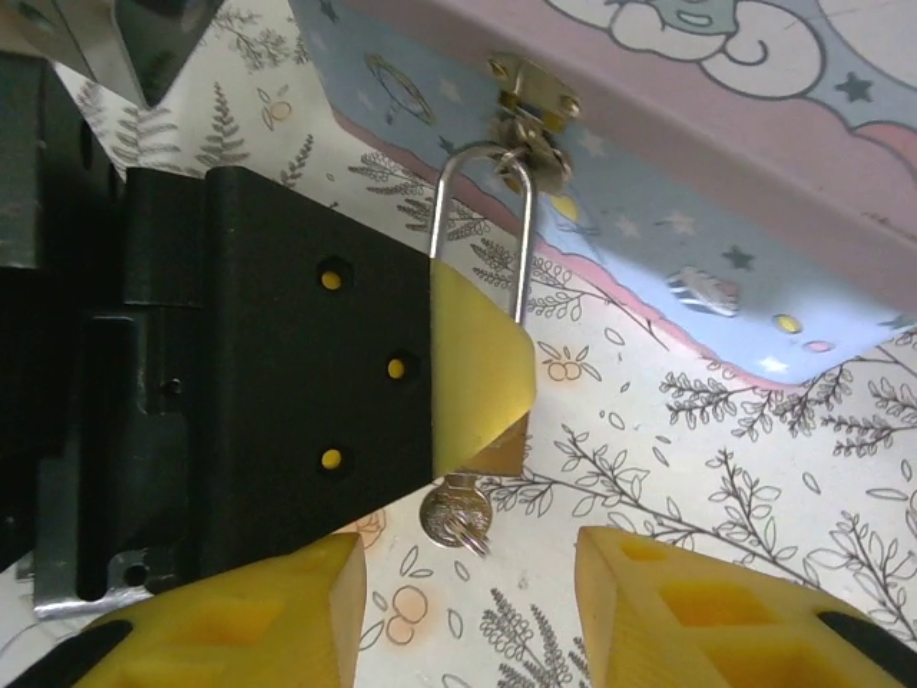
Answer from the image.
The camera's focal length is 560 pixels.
Poking the floral cloth seen at (688, 473) so it moves away from the image's vertical centre line: right or left side?

left

To keep the part of the floral cloth seen at (688, 473) in the shot while discarding one half, left or right, which half goes?

left

